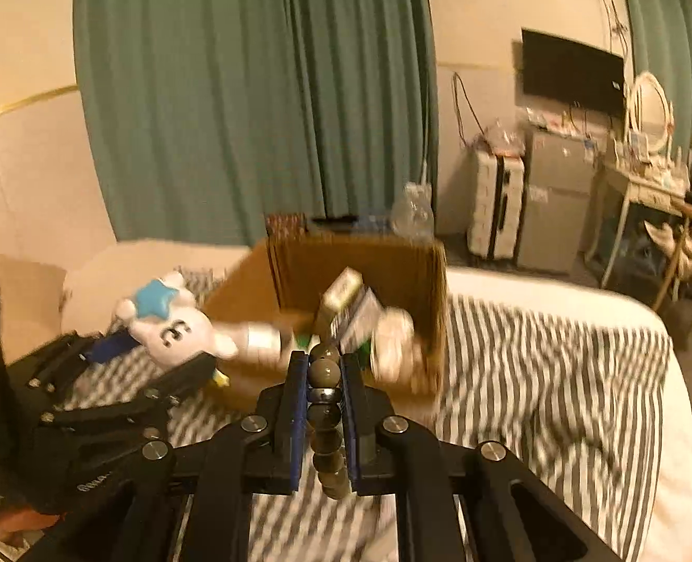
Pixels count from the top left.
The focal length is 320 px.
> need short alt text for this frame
Gripper holding a beaded bracelet over a bed
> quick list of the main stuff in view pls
Gripper, beads, cardboard box, plush toy, striped bedding, curtains, suitcase, mini fridge, screen, mirror
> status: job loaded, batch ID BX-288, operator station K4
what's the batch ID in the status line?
The batch ID is BX-288.
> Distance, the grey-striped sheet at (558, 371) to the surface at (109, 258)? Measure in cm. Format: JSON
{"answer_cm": 109.6}
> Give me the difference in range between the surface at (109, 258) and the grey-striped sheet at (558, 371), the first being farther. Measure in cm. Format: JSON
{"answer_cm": 41.6}
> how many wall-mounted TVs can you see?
There is one TV on the wall.
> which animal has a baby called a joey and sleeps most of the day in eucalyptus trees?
The koala
